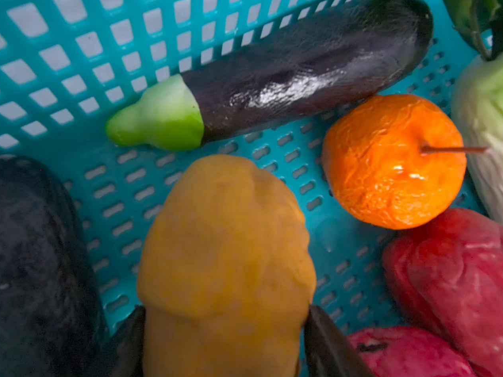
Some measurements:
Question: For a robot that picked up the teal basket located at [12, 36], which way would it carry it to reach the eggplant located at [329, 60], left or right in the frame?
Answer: right

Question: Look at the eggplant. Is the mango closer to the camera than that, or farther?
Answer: closer

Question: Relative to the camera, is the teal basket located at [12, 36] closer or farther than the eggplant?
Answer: closer

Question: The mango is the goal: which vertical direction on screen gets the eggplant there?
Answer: down

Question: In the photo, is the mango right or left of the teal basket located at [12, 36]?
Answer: right

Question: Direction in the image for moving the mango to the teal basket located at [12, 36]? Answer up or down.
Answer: up

